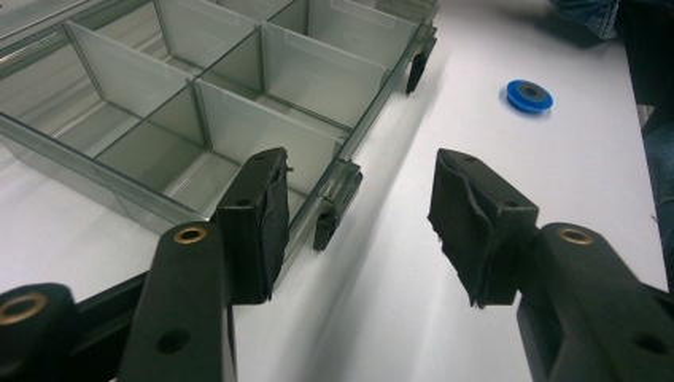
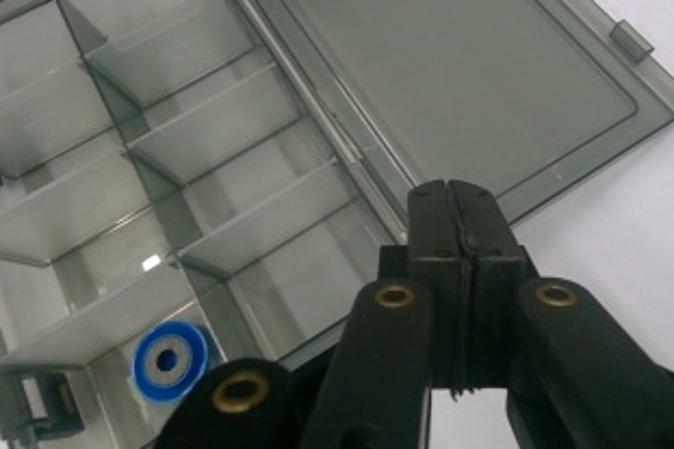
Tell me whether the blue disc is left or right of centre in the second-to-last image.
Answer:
right
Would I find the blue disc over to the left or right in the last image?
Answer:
left
